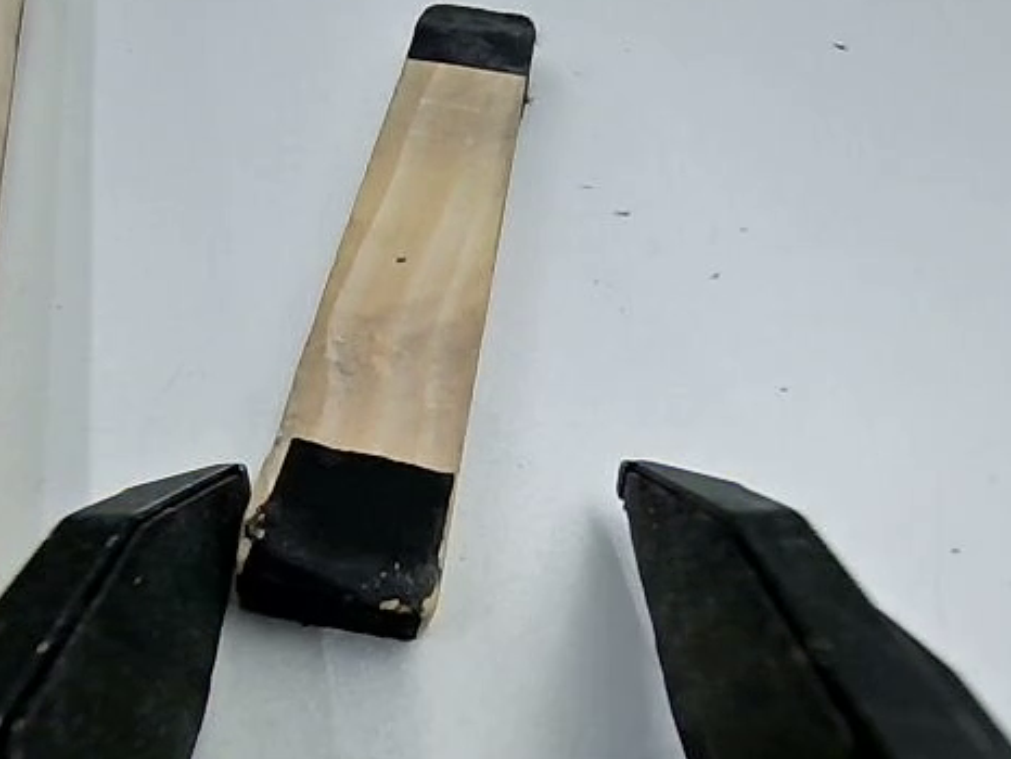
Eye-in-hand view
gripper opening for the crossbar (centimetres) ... 2.7
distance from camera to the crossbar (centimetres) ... 10.9
